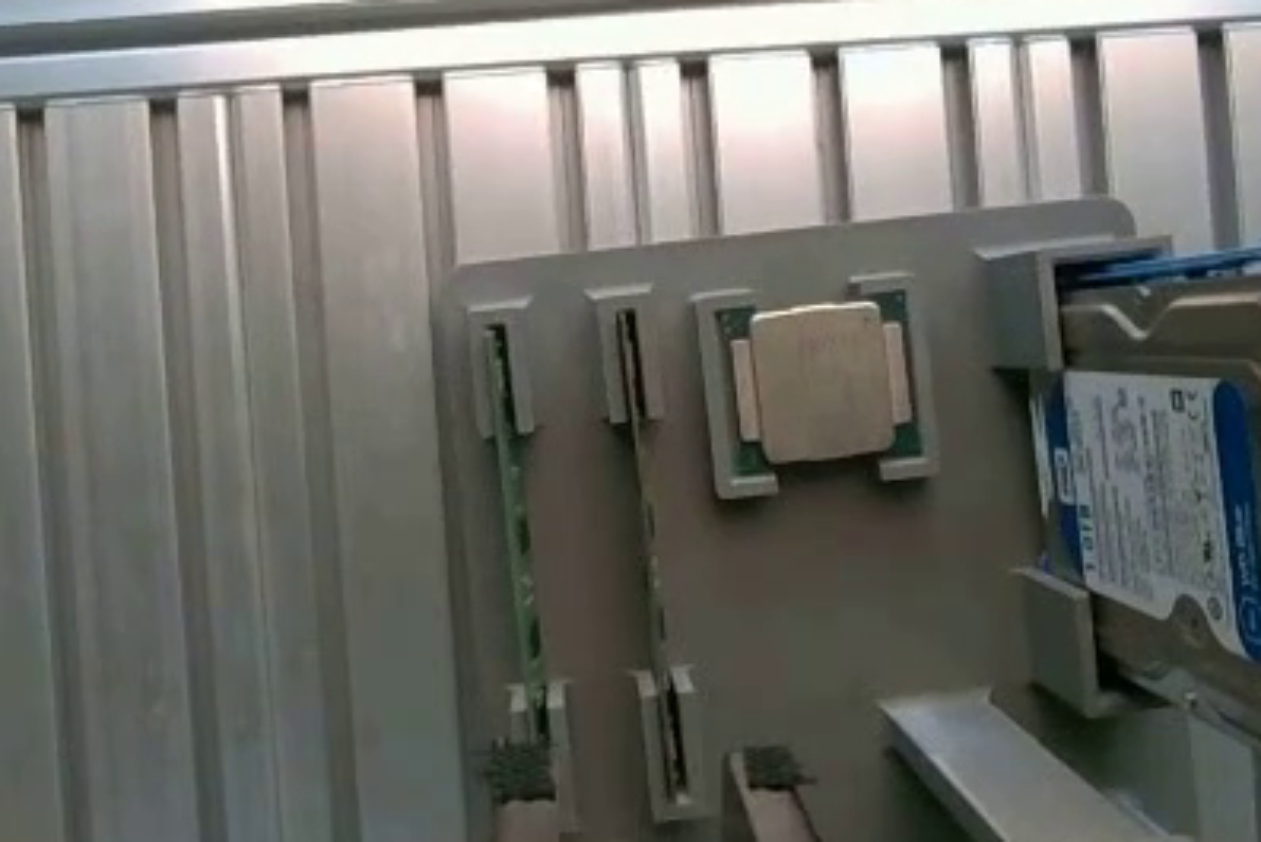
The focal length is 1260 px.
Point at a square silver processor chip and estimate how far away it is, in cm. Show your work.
Location: (821, 357)
Endpoints: (820, 308), (837, 456)
Size in the image = √((837 − 820)² + (456 − 308)²) = 149 px
Actual size ≈ 4.2 cm
Depth = focal length × actual size ÷ size in the image = 1260 × 4.2 ÷ 149 = 35.5 cm
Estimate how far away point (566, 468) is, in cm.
36.6
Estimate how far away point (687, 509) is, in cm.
36.6
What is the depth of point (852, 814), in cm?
36.5
